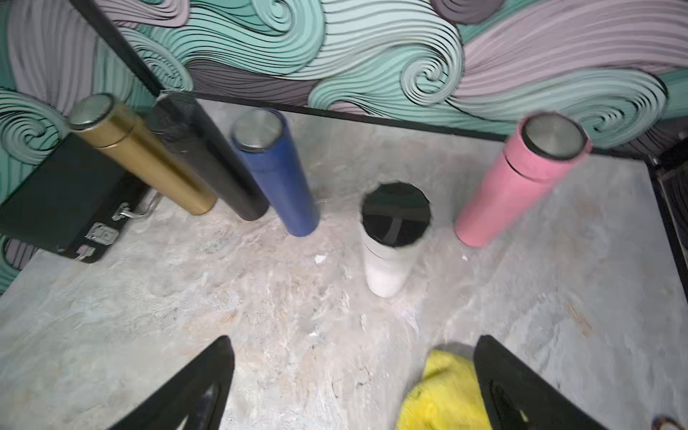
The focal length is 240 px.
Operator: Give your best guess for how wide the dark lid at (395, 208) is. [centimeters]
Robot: about 5.7 centimeters
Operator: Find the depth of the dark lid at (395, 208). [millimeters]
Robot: about 208 millimeters
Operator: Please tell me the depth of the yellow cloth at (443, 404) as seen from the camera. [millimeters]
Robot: about 298 millimeters
